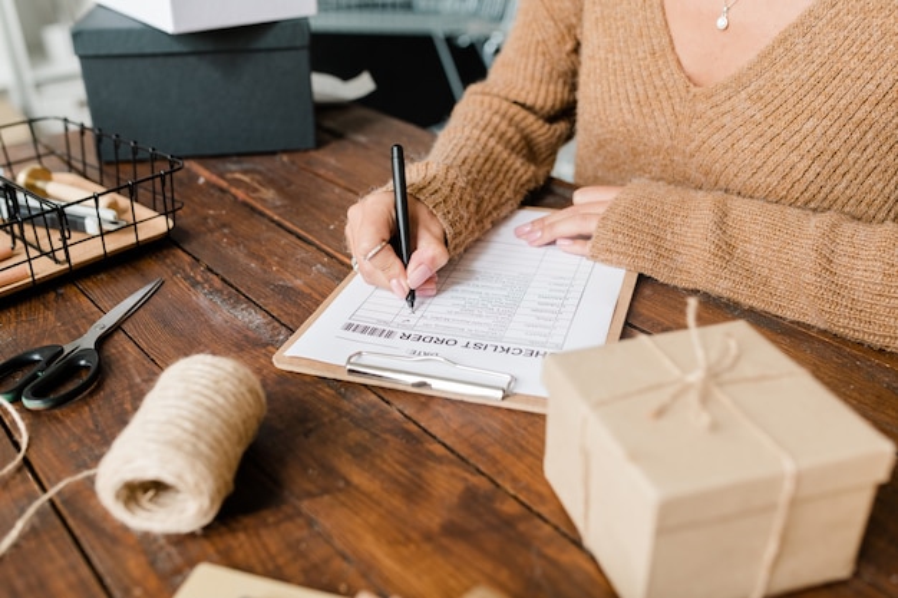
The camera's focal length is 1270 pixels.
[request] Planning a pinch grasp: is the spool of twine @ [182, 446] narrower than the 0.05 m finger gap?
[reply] No.
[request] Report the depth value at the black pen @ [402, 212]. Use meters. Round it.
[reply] It's 1.12 m away.
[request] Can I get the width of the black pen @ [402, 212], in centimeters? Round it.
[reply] Best guess: 1 cm.
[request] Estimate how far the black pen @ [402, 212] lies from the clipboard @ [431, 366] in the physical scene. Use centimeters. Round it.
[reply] About 19 cm.
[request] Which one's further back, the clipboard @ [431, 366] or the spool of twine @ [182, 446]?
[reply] The clipboard is the more distant one.
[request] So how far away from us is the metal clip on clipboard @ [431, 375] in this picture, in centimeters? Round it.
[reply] It's roughly 97 cm from the lens.
